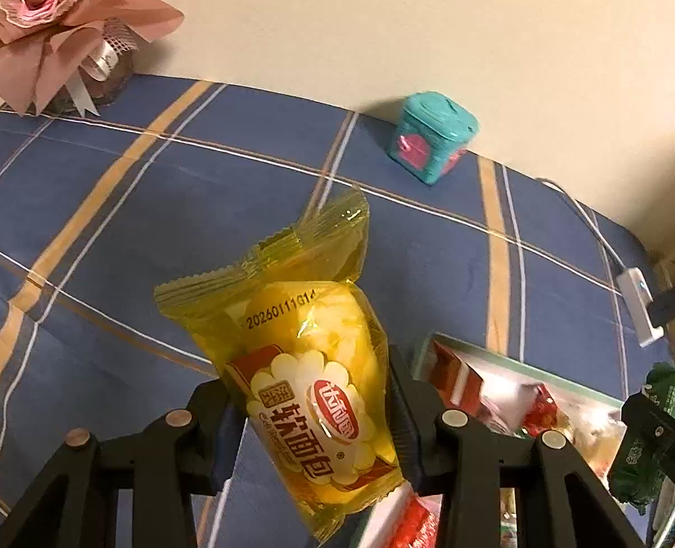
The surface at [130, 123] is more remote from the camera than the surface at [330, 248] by 0.263 m.
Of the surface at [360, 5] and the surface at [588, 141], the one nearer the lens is the surface at [360, 5].
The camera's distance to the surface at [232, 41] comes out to 0.388 m.
